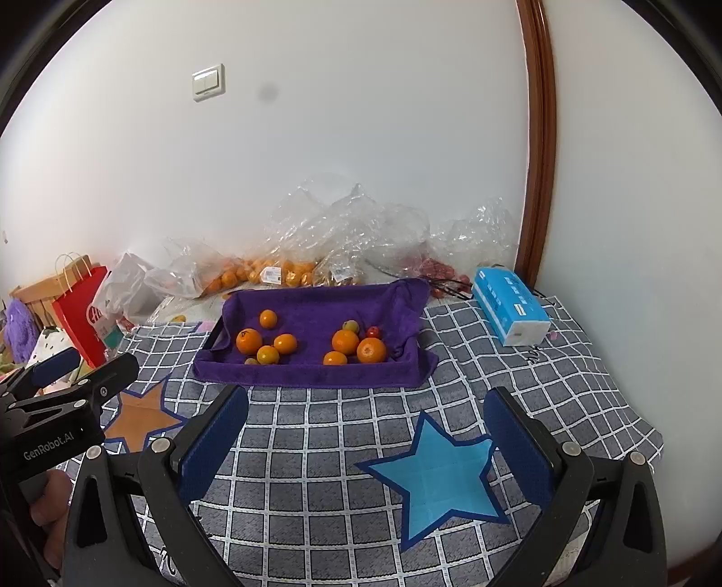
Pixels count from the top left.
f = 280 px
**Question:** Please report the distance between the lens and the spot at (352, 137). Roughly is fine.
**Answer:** Roughly 53 centimetres

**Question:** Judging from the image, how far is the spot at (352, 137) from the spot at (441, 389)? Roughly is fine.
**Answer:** Roughly 53 centimetres

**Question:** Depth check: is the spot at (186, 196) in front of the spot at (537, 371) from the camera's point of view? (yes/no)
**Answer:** No

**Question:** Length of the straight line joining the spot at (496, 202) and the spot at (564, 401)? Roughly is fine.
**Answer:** Roughly 45 centimetres

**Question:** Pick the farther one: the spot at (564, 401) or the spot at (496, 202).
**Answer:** The spot at (496, 202)

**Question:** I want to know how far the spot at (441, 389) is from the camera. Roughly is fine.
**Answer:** Roughly 35 centimetres

